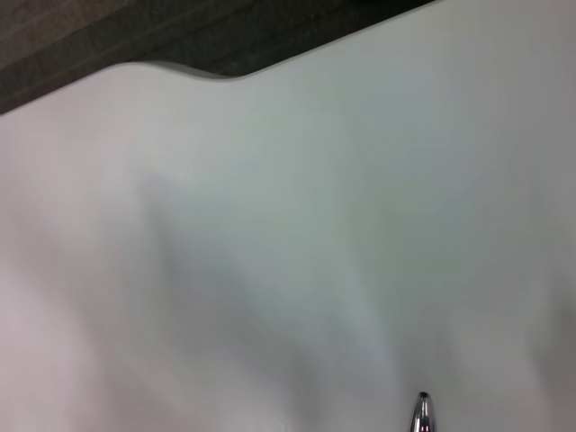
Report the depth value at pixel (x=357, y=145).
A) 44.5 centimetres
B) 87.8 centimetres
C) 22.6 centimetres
C
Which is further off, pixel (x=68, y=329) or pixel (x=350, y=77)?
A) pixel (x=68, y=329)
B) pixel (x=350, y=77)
A
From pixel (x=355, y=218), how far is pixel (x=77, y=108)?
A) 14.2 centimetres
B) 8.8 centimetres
A
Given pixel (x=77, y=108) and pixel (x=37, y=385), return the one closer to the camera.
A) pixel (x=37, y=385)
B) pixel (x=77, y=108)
B
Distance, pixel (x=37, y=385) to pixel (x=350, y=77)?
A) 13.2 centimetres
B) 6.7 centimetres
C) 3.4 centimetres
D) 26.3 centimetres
D
